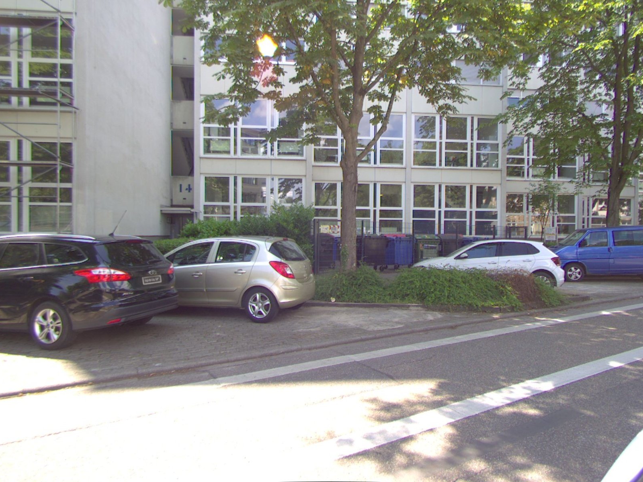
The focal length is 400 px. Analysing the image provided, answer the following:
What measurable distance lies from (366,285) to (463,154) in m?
15.6

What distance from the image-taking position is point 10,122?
12305 mm

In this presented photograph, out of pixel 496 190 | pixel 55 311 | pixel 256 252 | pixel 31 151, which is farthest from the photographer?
pixel 496 190

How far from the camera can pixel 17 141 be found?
12.5m

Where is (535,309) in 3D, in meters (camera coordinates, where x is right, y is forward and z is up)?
(4.33, 7.98, -1.34)

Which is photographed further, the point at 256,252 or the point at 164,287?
the point at 256,252

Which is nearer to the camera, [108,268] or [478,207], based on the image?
[108,268]

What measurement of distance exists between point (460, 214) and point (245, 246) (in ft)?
57.4

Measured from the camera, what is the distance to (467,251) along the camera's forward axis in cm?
1072

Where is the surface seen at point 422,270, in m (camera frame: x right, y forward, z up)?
(2.31, 9.02, -0.64)

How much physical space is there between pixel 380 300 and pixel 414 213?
14.3 meters

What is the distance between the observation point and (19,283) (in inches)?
214

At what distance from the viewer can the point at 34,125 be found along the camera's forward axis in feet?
40.5

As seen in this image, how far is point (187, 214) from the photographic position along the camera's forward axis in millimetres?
20292

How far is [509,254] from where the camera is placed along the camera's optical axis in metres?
10.3

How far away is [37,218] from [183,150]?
11193mm

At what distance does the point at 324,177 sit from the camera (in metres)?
21.5

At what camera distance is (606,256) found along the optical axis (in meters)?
13.4

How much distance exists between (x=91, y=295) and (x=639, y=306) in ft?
34.3

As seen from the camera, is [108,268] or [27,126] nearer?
[108,268]

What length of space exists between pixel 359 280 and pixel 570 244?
918 cm

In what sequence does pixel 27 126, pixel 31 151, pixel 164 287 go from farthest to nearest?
pixel 31 151 → pixel 27 126 → pixel 164 287

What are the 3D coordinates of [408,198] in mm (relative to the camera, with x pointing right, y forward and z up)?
(4746, 21696, 2250)
